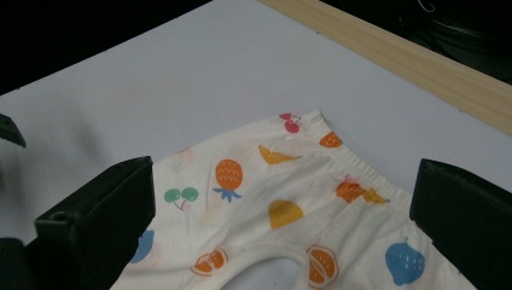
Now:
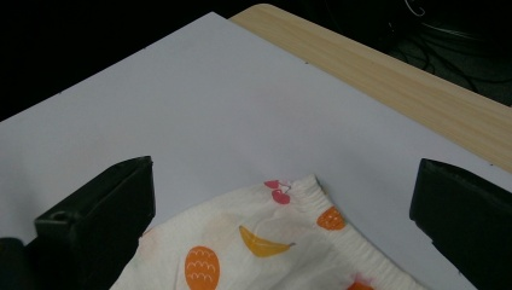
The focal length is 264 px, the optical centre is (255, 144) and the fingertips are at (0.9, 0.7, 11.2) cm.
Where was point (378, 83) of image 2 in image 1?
[378, 53]
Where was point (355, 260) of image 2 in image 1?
[347, 166]
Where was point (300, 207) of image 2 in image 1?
[306, 132]
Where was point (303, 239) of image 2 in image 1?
[308, 154]
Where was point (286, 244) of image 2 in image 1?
[295, 156]
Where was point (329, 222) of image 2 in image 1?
[328, 143]
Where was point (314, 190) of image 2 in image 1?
[318, 119]
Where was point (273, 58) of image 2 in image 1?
[288, 28]
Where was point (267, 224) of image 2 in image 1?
[280, 143]
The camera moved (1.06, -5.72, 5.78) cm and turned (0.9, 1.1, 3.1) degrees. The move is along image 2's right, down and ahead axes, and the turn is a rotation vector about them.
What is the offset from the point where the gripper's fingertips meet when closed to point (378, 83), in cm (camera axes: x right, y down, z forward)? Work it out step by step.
Match in image 1: (378, 53)
Lens distortion: small
Corrected for the turn = (378, 53) rotated by (-0.9, -1.1, -3.1) degrees = (366, 52)
Disparity in y = 52 − 83 = -31 px
Pixels from centre = 52 − 144 = -92 px
Depth = (focal length × move down − pixels from centre × move ahead) / disparity = (264 × (-5.72) − (-92) × 5.78) / (-31) = (-1510.08 − (-531.76)) / (-31) = -978.32 / (-31) = 31.6 cm
Right of the camera = (x − centre x) × depth / focal length = (378 − 255) × 31.6 / 264 = 14.7 cm
Down from the camera = (y − centre y) × depth / focal length = (83 − 144) × 31.6 / 264 = -7.3 cm
From the fingertips = (right, down, depth) − fingertips = (14.7, -7.3, 31.6) − (0.9, 0.7, 11.2) = (13.8, -8.0, 20.4) cm
Is that point where the fingertips would close? no
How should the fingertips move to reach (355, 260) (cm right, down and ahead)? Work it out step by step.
Match in image 1: (347, 166)
Lens distortion: small
Corrected for the turn = (347, 166) rotated by (-0.9, -1.1, -3.1) degrees = (343, 165)
Disparity in y = 165 − 260 = -95 px
Pixels from centre = 165 − 144 = 21 px
Depth = (focal length × move down − pixels from centre × move ahead) / disparity = (264 × (-5.72) − 21 × 5.78) / (-95) = (-1510.08 − 121.38) / (-95) = -1631.46 / (-95) = 17.2 cm
Right of the camera = (x − centre x) × depth / focal length = (355 − 255) × 17.2 / 264 = 6.5 cm
Down from the camera = (y − centre y) × depth / focal length = (260 − 144) × 17.2 / 264 = 7.6 cm
From the fingertips = (right, down, depth) − fingertips = (6.5, 7.6, 17.2) − (0.9, 0.7, 11.2) = (5.6, 6.9, 6.0) cm
Is that point where the fingertips would close? no
